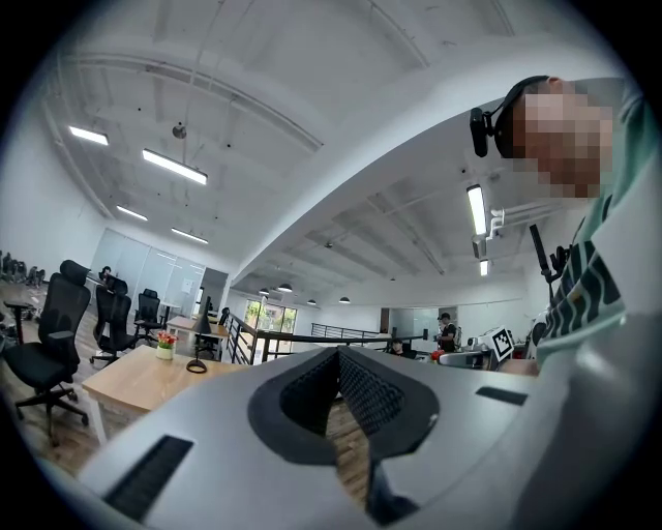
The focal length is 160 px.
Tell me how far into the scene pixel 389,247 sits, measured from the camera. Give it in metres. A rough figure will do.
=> about 4.7 m
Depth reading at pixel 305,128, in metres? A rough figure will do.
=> about 1.6 m
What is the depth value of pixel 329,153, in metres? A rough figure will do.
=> about 1.6 m
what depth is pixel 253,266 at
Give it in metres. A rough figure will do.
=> about 3.2 m
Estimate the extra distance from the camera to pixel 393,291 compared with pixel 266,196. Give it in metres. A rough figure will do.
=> about 3.4 m
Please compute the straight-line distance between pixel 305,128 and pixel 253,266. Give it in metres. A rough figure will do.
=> about 2.8 m
